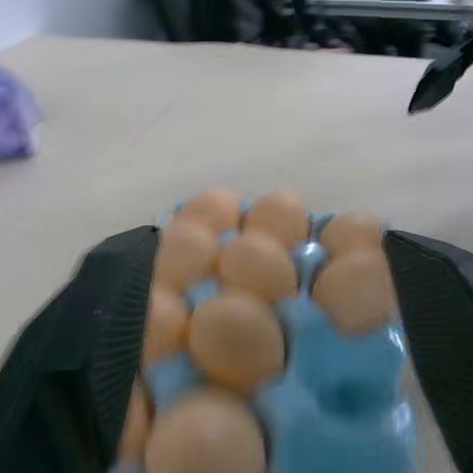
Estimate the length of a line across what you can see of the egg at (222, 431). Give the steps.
True span ~ 3.7 cm
Edge pixels: (153, 431), (261, 431)
Span in the image = 261 - 153 = 108 px
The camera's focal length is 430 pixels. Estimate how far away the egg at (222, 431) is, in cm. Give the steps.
Distance = focal length * true span / span in the image = 430 * 3.7 / 108 = 14.7 cm
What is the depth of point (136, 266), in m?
0.082
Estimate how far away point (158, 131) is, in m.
0.456
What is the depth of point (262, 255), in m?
0.211
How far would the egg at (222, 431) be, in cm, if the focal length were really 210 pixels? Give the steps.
Distance = focal length * true span / span in the image = 210 * 3.7 / 108 = 7.2 cm
